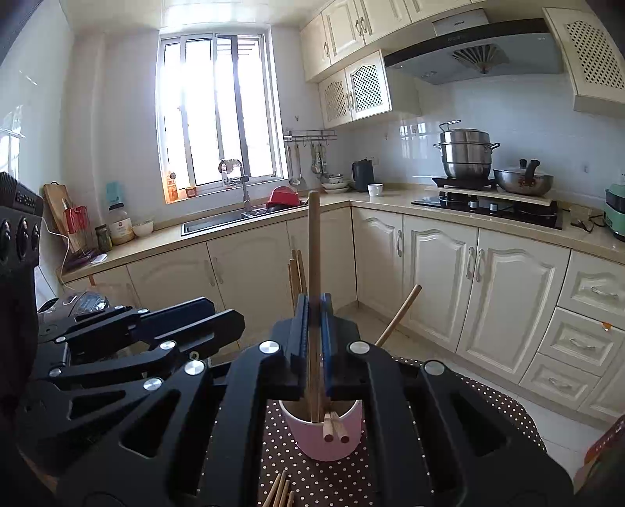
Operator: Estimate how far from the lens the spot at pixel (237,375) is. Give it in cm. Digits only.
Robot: 6.6
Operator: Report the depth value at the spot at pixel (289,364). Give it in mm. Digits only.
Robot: 78
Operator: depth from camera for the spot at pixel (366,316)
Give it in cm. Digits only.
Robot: 160.7
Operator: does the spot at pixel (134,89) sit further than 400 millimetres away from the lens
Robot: yes
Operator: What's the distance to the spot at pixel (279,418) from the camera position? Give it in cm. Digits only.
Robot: 30.1
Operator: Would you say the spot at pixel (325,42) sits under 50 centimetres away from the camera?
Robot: no
